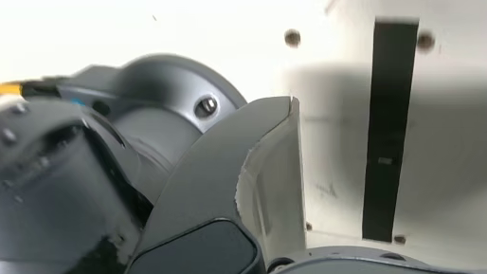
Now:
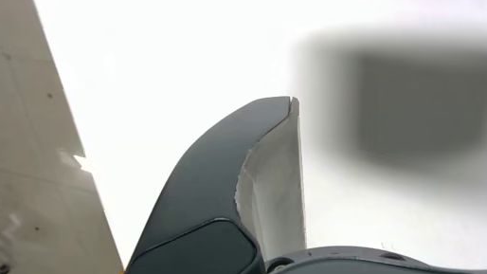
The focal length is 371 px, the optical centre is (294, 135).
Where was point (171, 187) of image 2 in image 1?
on the gripper
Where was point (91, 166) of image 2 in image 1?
out of view
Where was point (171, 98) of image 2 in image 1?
out of view
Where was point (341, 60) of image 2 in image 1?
out of view
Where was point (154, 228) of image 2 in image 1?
on the gripper
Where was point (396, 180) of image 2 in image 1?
out of view
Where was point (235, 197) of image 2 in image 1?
on the gripper
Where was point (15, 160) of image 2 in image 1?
out of view
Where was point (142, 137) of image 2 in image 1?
out of view
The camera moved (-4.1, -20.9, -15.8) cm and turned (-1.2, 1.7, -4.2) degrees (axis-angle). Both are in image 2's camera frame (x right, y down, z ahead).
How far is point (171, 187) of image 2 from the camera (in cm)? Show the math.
Same point in image 1: it moves with the camera, so can't triangulate
Depth ≈ 8.3 cm
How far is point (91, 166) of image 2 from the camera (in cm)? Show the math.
Same point in image 1: out of view, so can't triangulate
Depth ≈ 33.2 cm
